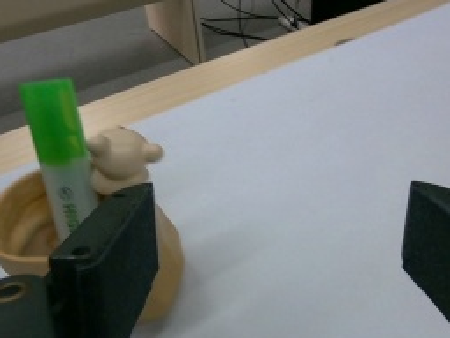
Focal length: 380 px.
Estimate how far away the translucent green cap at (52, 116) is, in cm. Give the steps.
Actual span ≈ 3.8 cm
Edge pixels: (44, 82), (64, 162)
Apparent span = √((64 - 44)² + (162 - 82)²) = 82 px
Depth = focal length × actual span / apparent span = 380 × 3.8 / 82 = 17.6 cm
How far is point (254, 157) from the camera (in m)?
0.32
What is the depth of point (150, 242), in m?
0.09
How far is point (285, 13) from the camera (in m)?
1.99
